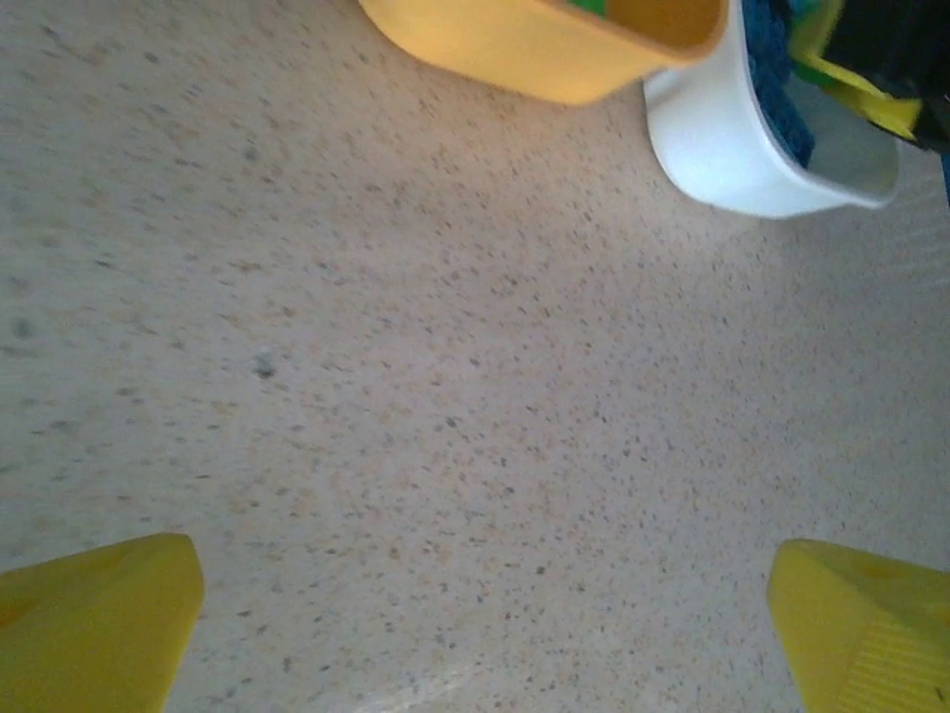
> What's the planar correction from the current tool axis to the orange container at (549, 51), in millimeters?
You'd move 23 millimeters right and 77 millimeters up.
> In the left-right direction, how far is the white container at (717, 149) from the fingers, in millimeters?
Best guess: 108 millimeters right.
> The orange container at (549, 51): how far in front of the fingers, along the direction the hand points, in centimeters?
17.5 centimeters along the approach axis.
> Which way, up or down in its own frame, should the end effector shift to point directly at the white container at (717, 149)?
You'd move up.
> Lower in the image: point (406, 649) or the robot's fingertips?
Point (406, 649) is lower in the image.
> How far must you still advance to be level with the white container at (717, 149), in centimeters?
About 21.6 centimeters, forward only.
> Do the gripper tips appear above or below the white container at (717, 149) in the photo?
In the photo, the gripper tips are below the white container at (717, 149).
